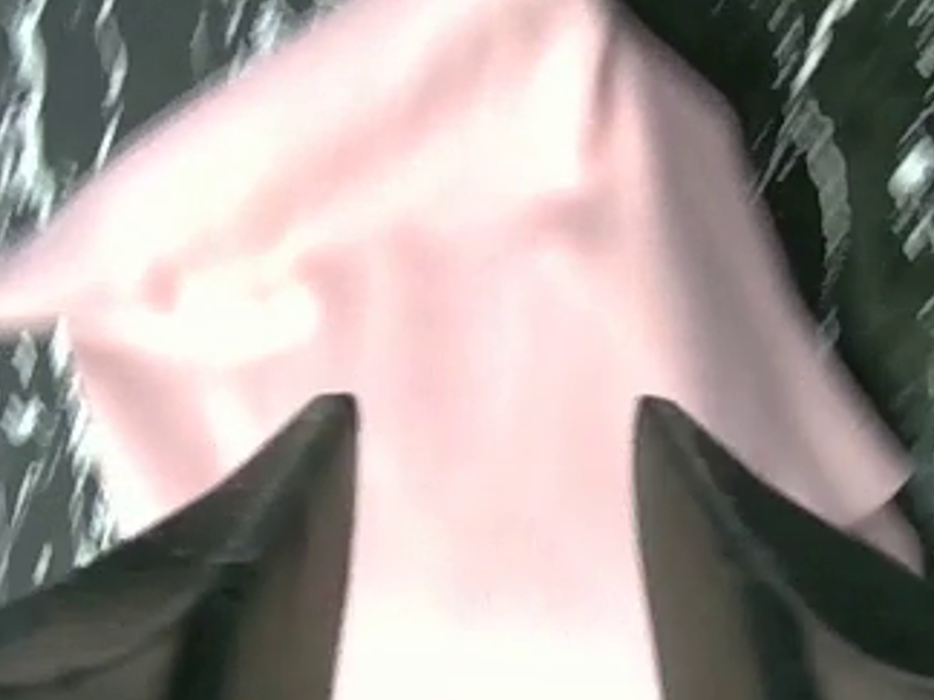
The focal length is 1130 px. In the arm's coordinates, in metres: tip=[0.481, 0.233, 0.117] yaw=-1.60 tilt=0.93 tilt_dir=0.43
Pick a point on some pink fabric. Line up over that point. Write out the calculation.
Pink fabric: at (471, 211)
Going straight down, the gripper lands at: (700, 349)
Offset right in the picture ≈ -0.046 m
Offset up in the picture ≈ 0.026 m
Picture right, in the arm's axes = (cos(yaw), sin(yaw)) = (cos(-1.60), sin(-1.60)) = (-0.029, -1.000)
Picture up, in the arm's axes = (-sin(yaw), cos(yaw)) = (1.000, -0.029)
Move = offset right · picture right + offset up · picture up = -0.046 · (-0.029, -1.000) + 0.026 · (1.000, -0.029) = (0.027, 0.045) m
New position = tip + move = (0.481, 0.233) + (0.027, 0.045) = (0.508, 0.278) m
Distance to move = √(0.027² + 0.045²) = 0.052 m
Lined up to begin with (within 0.02 m)? 0.052 ≥ 0.02, so no
